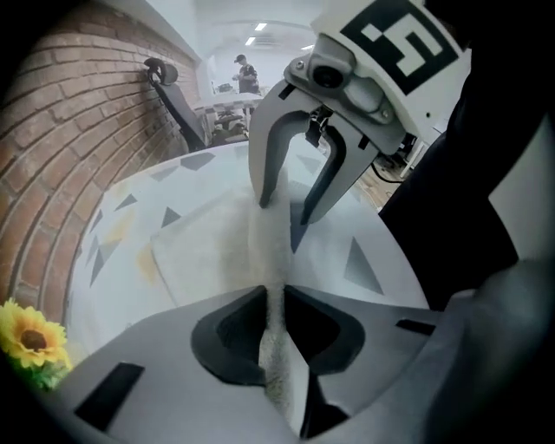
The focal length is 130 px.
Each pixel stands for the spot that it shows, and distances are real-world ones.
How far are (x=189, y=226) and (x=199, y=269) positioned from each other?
63mm

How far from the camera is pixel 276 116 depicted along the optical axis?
8.4 cm

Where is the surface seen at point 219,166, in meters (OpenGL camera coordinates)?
(-0.107, 0.114, -0.238)

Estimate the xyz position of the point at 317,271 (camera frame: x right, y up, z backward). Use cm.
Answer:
(4.7, -5.2, -13.0)

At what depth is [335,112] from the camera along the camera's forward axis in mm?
73

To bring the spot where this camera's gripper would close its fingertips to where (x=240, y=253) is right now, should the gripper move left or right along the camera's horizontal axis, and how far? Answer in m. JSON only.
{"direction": "left", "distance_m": 0.044}

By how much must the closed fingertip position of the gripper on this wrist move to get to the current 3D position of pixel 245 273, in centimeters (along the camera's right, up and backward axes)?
(-3.6, 0.1, -1.8)

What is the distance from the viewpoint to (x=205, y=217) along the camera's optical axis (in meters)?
0.167

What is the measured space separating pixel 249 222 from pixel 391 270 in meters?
0.192

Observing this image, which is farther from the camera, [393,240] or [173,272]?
[393,240]

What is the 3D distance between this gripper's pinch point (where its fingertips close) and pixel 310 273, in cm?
3.6

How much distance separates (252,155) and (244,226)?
85 millimetres

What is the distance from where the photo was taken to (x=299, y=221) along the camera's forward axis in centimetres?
16.6

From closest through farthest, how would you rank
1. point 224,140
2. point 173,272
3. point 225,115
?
1. point 173,272
2. point 224,140
3. point 225,115

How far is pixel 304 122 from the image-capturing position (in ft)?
0.304

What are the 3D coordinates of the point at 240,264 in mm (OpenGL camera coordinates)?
(-35, -44, -134)

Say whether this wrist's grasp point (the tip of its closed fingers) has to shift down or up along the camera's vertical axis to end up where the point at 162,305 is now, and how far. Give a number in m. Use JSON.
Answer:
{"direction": "down", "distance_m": 0.037}

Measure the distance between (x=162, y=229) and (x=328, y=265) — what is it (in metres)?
0.224

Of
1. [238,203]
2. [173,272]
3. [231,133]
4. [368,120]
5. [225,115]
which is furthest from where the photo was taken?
[225,115]

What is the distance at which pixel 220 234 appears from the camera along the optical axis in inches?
6.01

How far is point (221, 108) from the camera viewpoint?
876 mm

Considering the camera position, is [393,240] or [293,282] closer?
[293,282]

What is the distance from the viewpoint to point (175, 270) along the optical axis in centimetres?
12.4

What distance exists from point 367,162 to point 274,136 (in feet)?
0.253

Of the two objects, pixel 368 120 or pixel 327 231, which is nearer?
pixel 368 120

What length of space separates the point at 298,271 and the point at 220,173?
0.697 ft

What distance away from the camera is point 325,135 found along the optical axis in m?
0.088
